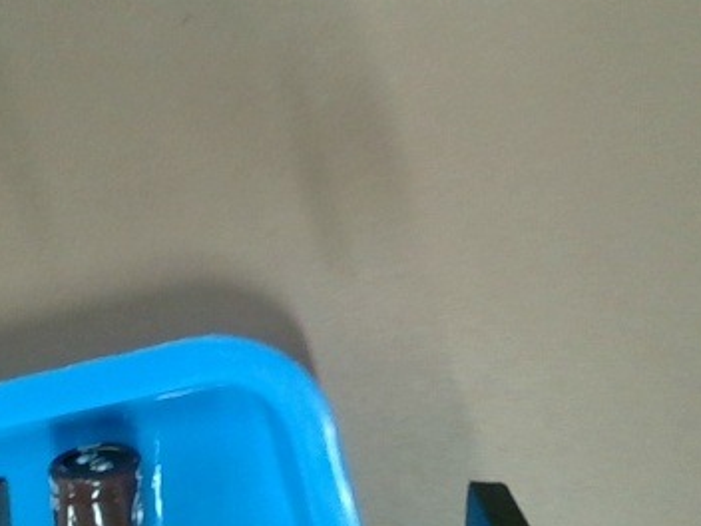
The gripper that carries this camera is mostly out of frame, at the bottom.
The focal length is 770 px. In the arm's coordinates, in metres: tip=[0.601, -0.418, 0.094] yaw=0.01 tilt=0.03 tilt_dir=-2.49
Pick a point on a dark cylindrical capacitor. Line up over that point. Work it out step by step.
Dark cylindrical capacitor: at (96, 477)
Going straight down, the gripper lands at: (263, 389)
Offset right in the image ≈ -0.050 m
Offset up in the image ≈ -0.018 m
Image right, in the arm's axes = (cos(yaw), sin(yaw)) = (cos(0.01), sin(0.01)) = (1.000, 0.010)
Image up, in the arm's axes = (-sin(yaw), cos(yaw)) = (-0.010, 1.000)
Move = offset right × image right + offset up × image up = -0.050 × (1.000, 0.010) + (-0.018) × (-0.010, 1.000) = (-0.050, -0.018) m
Target = tip + move = (0.601, -0.418) + (-0.050, -0.018) = (0.551, -0.436) m
Length of the move = √((-0.050)² + (-0.018)²) = 0.053 m
Lined up before moving (within 0.02 m)? 0.053 ≥ 0.02, so no
